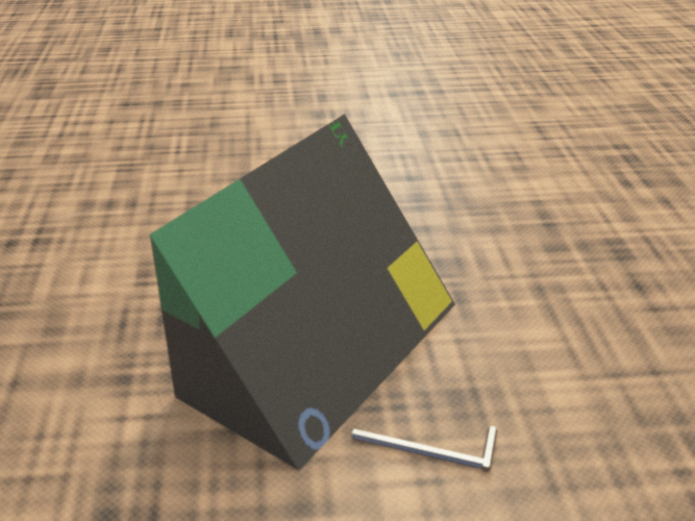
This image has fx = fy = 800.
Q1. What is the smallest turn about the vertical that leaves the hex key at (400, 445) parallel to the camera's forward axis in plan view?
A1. approx. 75 degrees

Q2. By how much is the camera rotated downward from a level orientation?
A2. approx. 36 degrees

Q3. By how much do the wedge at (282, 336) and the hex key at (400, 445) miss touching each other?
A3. approx. 0.2 inches

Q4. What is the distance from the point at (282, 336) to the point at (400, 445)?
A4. approx. 2.0 inches

